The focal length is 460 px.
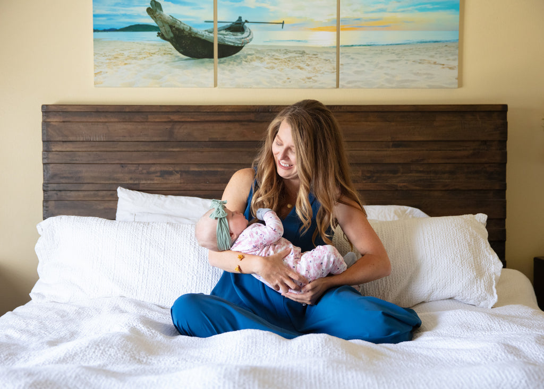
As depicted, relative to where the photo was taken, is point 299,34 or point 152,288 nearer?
point 152,288

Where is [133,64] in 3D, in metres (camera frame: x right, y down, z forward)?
(-0.73, -0.68, 2.38)

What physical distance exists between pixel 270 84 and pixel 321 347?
1603 millimetres

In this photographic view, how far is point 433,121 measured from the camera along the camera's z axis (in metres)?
2.35

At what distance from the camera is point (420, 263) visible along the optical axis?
180 cm

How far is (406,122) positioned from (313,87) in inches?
20.3

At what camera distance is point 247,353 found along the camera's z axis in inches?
44.5

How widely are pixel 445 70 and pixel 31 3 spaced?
2.20 meters

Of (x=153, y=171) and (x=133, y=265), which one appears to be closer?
(x=133, y=265)

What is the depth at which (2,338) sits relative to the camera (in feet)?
4.43

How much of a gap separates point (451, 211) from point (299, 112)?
3.67 feet

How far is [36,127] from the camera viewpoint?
2396 mm

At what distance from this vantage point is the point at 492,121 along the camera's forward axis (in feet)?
7.68

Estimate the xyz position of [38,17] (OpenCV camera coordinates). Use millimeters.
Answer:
(-1211, -920, 2365)

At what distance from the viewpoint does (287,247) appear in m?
1.59

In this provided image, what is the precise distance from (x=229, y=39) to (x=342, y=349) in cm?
179

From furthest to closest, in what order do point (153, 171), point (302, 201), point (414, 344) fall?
point (153, 171)
point (302, 201)
point (414, 344)

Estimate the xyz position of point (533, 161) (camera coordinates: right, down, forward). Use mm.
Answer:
(1416, -179, 2473)

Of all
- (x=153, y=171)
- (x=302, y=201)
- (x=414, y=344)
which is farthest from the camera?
(x=153, y=171)

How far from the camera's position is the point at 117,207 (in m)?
2.32

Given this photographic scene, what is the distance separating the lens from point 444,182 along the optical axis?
2363 mm

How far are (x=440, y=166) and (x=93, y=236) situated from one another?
1.71m

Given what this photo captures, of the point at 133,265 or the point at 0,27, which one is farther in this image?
the point at 0,27
